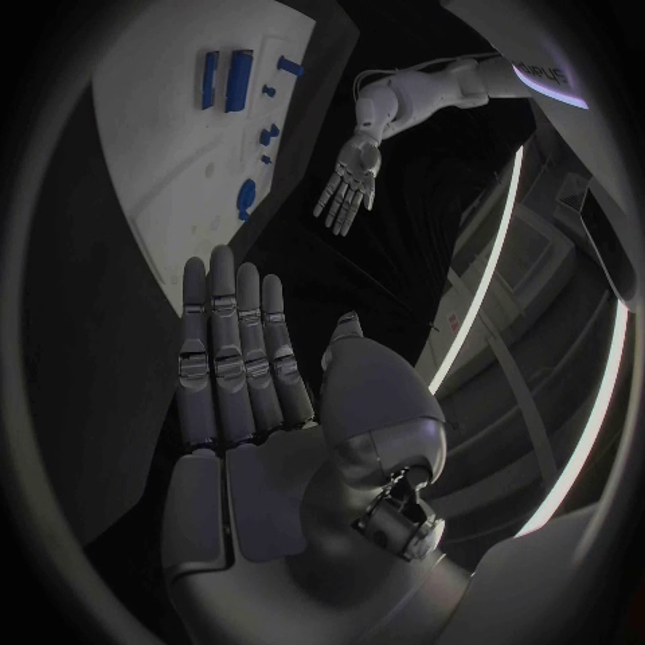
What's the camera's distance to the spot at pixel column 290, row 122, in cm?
30.0
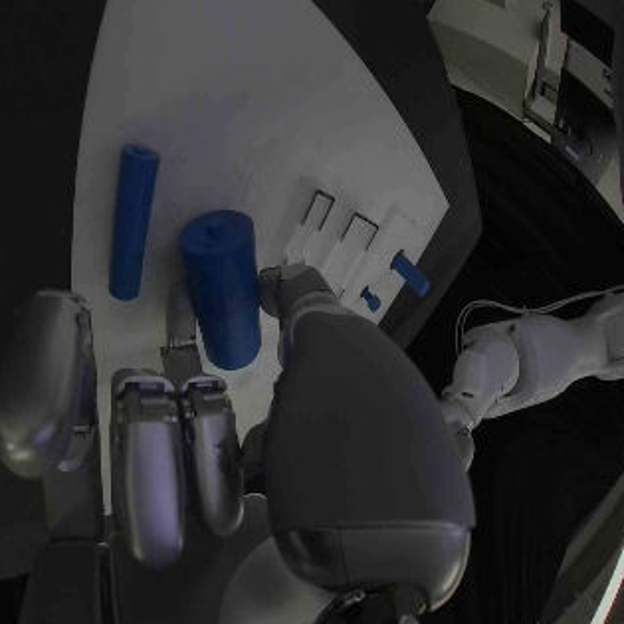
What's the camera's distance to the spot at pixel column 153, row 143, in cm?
8.3
